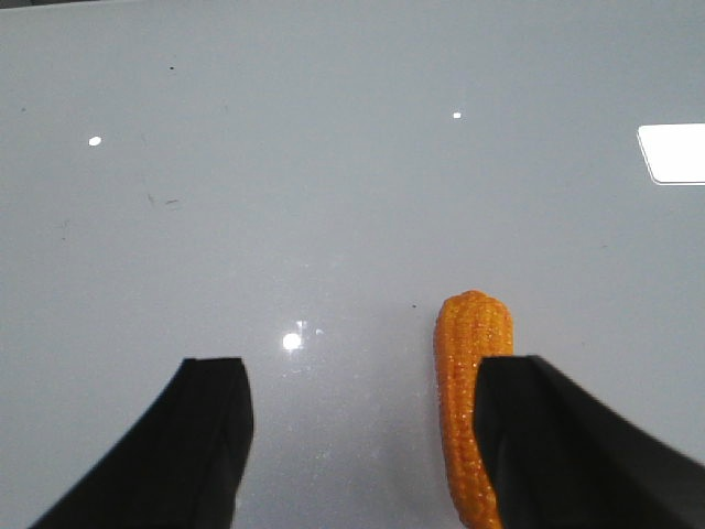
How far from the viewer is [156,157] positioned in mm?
515

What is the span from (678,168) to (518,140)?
12.5 centimetres

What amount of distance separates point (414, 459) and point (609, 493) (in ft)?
0.841

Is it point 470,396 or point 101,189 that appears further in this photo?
point 101,189

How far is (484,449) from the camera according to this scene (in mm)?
107

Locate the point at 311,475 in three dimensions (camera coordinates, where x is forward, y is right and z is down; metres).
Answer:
(0.316, -0.022, 0.129)

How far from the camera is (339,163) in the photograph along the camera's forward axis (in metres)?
0.483

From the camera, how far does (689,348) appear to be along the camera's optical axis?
34.0cm

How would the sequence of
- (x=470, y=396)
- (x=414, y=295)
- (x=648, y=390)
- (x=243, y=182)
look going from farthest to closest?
(x=243, y=182), (x=414, y=295), (x=648, y=390), (x=470, y=396)

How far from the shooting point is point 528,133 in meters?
0.481

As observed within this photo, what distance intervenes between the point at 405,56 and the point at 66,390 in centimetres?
44.5

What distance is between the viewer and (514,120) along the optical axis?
19.42 inches

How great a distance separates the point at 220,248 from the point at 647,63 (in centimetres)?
43.8

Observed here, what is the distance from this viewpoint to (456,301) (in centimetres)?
33.2

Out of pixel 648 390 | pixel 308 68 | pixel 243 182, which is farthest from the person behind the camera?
pixel 308 68

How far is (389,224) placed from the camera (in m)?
0.430

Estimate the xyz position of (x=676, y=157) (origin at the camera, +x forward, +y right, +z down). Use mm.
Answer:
(443, 265, -77)

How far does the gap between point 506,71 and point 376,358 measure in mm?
341

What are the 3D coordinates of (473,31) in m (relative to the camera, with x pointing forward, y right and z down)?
(0.596, 0.135, -0.240)

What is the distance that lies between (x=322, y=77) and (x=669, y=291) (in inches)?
14.94

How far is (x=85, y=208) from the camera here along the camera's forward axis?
0.480 m

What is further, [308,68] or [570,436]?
[308,68]
